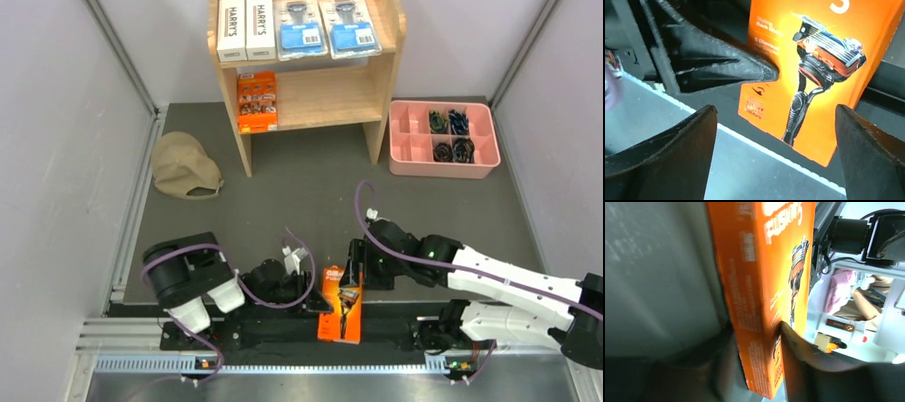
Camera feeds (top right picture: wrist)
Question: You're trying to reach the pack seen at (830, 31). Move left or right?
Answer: Right.

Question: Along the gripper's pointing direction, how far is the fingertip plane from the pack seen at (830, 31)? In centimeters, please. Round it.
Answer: ~6 cm.

